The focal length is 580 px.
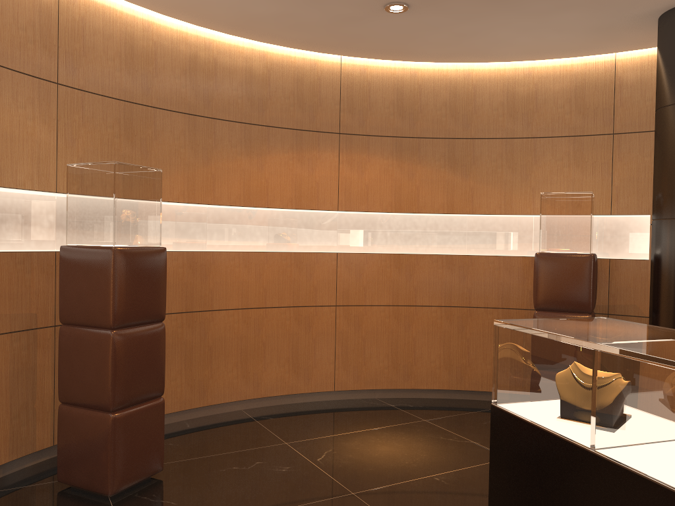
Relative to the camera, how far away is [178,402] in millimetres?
4900

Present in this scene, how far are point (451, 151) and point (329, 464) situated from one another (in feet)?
10.6

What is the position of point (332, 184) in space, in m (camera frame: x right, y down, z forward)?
(-0.05, -0.66, 5.62)

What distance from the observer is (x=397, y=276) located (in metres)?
5.78

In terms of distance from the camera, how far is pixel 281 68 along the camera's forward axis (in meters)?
5.39

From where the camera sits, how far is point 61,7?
4.01 meters

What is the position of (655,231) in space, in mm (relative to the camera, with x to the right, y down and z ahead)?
(2401, -162, 4413)

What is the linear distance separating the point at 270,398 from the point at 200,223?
5.85 ft

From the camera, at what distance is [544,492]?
2.24 meters

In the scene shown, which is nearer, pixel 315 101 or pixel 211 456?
pixel 211 456

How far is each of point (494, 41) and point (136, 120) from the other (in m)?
3.06

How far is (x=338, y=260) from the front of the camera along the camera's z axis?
5656mm

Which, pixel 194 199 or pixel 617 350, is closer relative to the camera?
pixel 617 350

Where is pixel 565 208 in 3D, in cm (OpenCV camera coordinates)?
(187, -37, 481)

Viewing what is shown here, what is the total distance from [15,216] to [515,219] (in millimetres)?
4276

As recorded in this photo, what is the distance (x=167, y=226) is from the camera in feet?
15.7

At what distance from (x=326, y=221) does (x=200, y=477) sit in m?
2.65

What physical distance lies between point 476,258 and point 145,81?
342cm

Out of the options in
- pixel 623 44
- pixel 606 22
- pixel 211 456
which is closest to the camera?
pixel 211 456

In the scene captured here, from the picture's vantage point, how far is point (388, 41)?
16.8 ft

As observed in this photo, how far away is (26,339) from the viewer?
3.83m

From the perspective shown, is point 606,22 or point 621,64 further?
point 621,64

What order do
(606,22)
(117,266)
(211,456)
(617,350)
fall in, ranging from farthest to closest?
(606,22) → (211,456) → (117,266) → (617,350)
